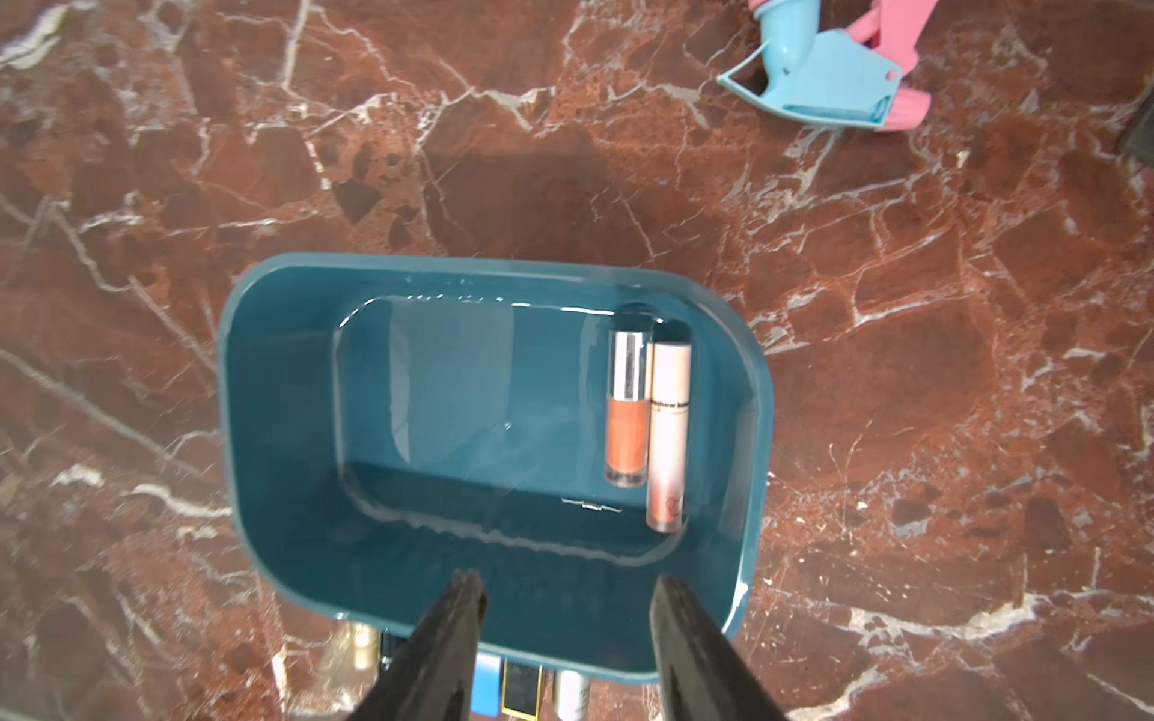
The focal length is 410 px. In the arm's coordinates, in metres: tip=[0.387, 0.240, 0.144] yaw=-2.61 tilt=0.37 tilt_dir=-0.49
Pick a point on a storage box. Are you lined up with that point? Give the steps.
Storage box: pixel (437, 405)
Going straight down, the gripper lands at: (613, 432)
Gap right in the image ≈ -0.107 m
Gap up in the image ≈ 0.002 m
Image right, in the arm's axes = (cos(yaw), sin(yaw)) = (cos(-2.61), sin(-2.61)) = (-0.862, -0.507)
Image up, in the arm's axes = (-sin(yaw), cos(yaw)) = (0.507, -0.862)
Move = gap right × image right + gap up × image up = -0.107 × (-0.862, -0.507) + 0.002 × (0.507, -0.862) = (0.093, 0.053) m
New position = tip + move = (0.387, 0.240) + (0.093, 0.053) = (0.480, 0.293) m
Length of the move = √(0.093² + 0.053²) = 0.107 m
Lined up (within 0.02 m)? 0.107 ≥ 0.02, so no
